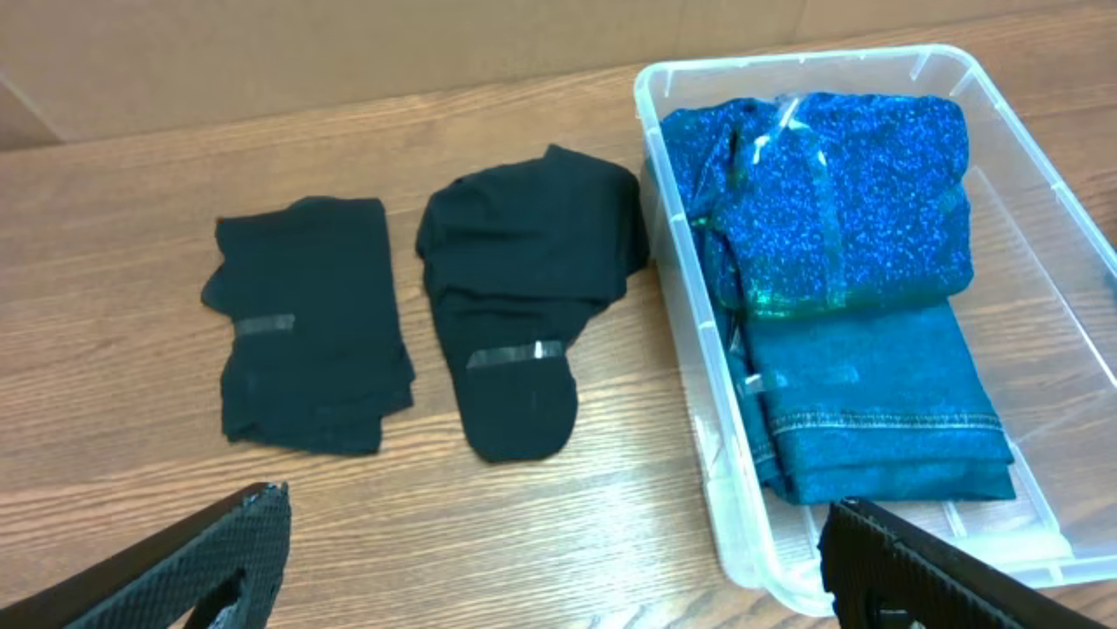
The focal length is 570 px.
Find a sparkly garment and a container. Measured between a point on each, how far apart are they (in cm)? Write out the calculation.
Sparkly garment: pixel (821, 173), depth ≈ 38.5 cm
Container: pixel (1037, 304), depth ≈ 39.8 cm
Gap in the image plane ≈ 18.4 cm
Depth gap = 39.8 − 38.5 = 1.3 cm
Distance = √(gap in the image plane² + depth gap²) = √(18.4² + 1.3²) = 18.4 cm
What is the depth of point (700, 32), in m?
0.637
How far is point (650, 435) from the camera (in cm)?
43.5
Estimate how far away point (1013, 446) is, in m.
0.432
